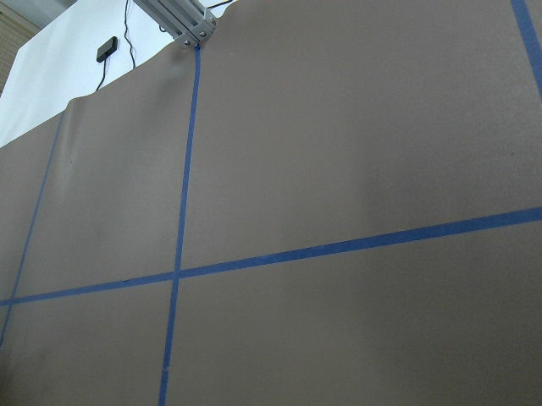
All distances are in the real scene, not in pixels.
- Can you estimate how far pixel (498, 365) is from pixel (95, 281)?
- 20 in
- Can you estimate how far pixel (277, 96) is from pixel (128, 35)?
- 29 in
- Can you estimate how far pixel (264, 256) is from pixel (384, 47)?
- 10 in
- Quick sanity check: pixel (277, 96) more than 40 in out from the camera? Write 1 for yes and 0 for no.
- 0
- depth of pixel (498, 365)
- 10 in
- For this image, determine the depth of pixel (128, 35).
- 41 in
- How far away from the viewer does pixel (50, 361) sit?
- 22 in
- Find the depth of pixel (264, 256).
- 16 in
